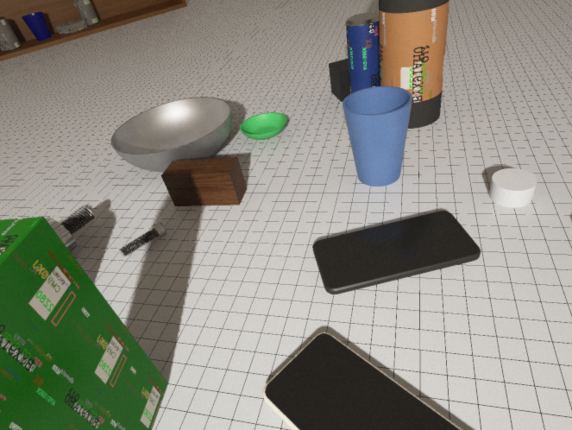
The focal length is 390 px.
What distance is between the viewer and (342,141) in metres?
0.586

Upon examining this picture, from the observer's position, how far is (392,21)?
503mm

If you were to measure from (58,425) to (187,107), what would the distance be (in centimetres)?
56.0

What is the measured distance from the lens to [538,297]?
1.047 ft

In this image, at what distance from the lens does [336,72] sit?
0.673m

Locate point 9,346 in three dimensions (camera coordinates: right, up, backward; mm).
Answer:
(-130, -62, -183)

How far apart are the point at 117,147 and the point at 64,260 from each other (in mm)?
417

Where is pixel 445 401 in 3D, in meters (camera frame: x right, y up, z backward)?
(0.113, -0.132, -0.267)

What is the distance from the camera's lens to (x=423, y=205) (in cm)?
43.7

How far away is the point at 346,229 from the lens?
42.9 cm

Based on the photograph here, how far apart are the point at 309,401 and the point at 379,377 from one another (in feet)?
0.179

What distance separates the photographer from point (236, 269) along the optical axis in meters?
0.410

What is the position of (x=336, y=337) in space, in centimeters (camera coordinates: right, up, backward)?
(4.3, -10.4, -32.4)

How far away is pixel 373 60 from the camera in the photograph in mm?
605

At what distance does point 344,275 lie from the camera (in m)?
0.366

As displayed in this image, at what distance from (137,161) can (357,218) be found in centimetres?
31.5

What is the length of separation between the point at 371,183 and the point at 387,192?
2.5cm

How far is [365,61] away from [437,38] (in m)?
0.123
